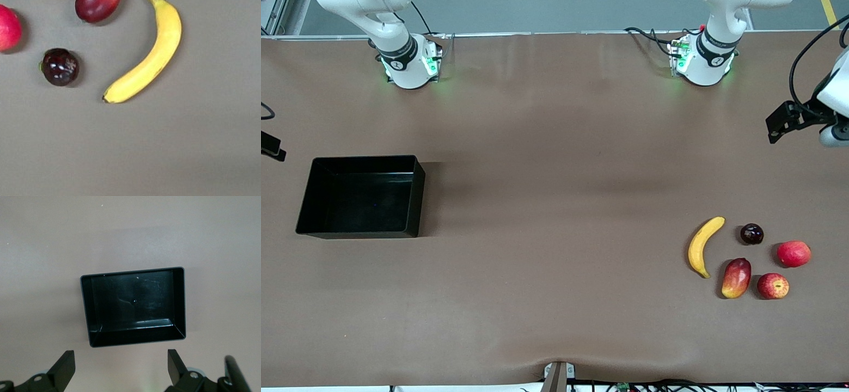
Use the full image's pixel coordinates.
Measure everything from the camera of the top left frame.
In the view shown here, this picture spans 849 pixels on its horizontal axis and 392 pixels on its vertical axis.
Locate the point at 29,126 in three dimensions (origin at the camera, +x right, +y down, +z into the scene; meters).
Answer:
(-0.176, 0.051, 0.615)

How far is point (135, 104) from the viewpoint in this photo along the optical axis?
603 millimetres

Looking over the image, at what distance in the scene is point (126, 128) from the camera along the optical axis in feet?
1.993

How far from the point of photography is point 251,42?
1.923 feet

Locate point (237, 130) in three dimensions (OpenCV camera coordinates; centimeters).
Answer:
(17.9, 5.5, 59.8)

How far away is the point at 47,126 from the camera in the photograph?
2.013ft

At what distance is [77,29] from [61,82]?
99 millimetres

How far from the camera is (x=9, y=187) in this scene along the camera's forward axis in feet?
2.052

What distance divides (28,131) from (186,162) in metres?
0.279

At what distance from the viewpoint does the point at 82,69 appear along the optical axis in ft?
1.978

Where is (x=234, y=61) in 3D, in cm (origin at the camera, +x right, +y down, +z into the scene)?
(17.1, -5.9, 59.0)

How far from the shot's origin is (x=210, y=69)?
23.34 inches

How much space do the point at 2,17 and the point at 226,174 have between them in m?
0.444

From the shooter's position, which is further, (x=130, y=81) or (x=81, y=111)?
(x=81, y=111)

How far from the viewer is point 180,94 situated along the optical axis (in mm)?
598

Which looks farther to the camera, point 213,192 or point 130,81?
point 213,192

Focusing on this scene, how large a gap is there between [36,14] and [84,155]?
253 mm

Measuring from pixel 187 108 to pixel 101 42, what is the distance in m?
0.181

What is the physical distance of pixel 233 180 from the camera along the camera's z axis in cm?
60.5

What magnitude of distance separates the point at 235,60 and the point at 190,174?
0.206 metres
